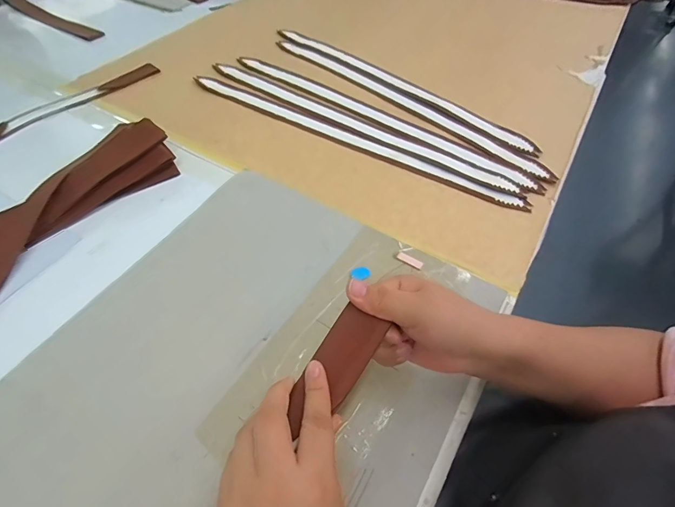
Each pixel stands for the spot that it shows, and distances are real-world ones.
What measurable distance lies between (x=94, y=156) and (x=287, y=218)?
260 mm

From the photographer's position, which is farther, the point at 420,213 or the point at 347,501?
the point at 420,213

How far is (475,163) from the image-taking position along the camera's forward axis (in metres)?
0.52

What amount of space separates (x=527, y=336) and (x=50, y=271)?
0.50m

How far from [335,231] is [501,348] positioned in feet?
0.76

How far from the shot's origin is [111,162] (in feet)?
1.58

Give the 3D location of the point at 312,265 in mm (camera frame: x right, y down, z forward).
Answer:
(-29, 13, 433)

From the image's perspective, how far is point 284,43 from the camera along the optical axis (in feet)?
2.46

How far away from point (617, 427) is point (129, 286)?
1.463 ft

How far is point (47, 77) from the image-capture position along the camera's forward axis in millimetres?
669

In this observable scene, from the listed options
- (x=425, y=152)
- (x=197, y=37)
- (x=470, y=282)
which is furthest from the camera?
(x=197, y=37)

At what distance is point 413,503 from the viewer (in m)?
0.29

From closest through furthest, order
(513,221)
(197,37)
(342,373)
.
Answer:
(342,373) → (513,221) → (197,37)

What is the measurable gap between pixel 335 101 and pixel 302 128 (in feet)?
0.28

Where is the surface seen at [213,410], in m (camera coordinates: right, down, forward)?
(-0.105, 0.133, 0.322)

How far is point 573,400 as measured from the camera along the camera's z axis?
1.026 feet

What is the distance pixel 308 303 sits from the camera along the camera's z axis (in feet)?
1.30

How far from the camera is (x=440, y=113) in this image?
594 millimetres

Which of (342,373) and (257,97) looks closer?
(342,373)

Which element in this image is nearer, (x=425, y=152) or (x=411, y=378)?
(x=411, y=378)

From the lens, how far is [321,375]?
0.26 m

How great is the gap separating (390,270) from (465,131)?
0.28m

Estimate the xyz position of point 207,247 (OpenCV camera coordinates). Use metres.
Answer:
(-0.148, -0.007, 0.431)
